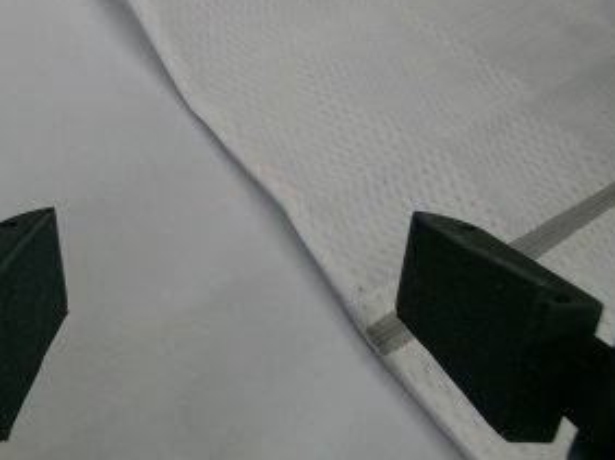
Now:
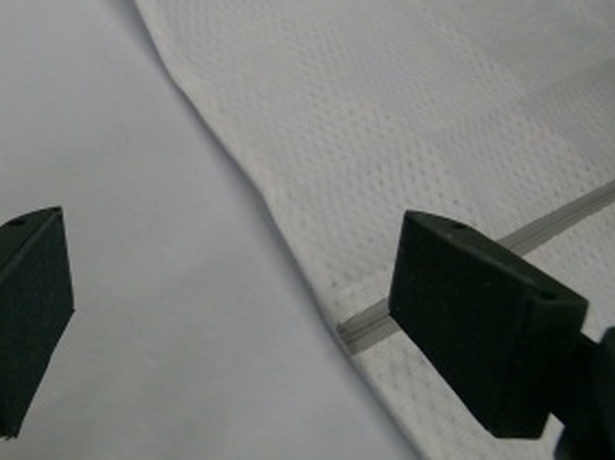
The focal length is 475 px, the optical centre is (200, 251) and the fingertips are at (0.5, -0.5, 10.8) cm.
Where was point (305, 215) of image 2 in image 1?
[327, 226]
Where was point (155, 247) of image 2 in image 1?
[186, 266]
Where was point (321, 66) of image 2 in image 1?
[330, 86]
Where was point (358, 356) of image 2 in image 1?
[390, 356]
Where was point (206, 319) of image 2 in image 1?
[238, 330]
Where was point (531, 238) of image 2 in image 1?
[553, 234]
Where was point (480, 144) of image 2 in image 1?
[493, 148]
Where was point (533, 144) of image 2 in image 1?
[545, 144]
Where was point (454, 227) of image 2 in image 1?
[464, 229]
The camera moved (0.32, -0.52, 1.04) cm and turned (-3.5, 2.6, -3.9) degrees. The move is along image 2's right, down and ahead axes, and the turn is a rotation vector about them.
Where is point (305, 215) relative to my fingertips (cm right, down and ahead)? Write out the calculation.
In image 1: (327, 226)
Lens distortion: small
Without the rotation = (327, 226) rotated by (3.5, -2.6, 3.9) degrees = (307, 205)
Shift in y = 205 - 215 = -10 px
Pixels from centre = 205 - 251 = -46 px
Depth = (focal length * move down - pixels from centre * move ahead) / shift = (475 * (-0.52) - (-46) * 1.04) / (-10) = (-247 - (-47.84)) / (-10) = -199.16 / (-10) = 19.9 cm
Right of the camera = (x - centre x) * depth / focal length = (305 - 200) * 19.9 / 475 = 4.4 cm
Down from the camera = (y - centre y) * depth / focal length = (215 - 251) * 19.9 / 475 = -1.5 cm
Offset = (right, down, depth) - fingertips = (4.4, -1.5, 19.9) - (0.5, -0.5, 10.8) = (3.9, -1.0, 9.1) cm
Would closing now pinch that exact spot? no
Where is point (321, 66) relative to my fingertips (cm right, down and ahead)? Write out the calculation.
In image 1: (330, 86)
Lens distortion: small
Without the rotation = (330, 86) rotated by (3.5, -2.6, 3.9) degrees = (322, 64)
Shift in y = 64 - 66 = -2 px, too small to triangulate
Estimated depth: about 25.4 cm
Right of the camera = (x - centre x) * depth / focal length = (321 - 200) * 25.4 / 475 = 6.5 cm
Down from the camera = (y - centre y) * depth / focal length = (66 - 251) * 25.4 / 475 = -9.9 cm
Offset = (right, down, depth) - fingertips = (6.5, -9.9, 25.4) - (0.5, -0.5, 10.8) = (6.0, -9.4, 14.6) cm
Would closing now pinch that exact spot? no
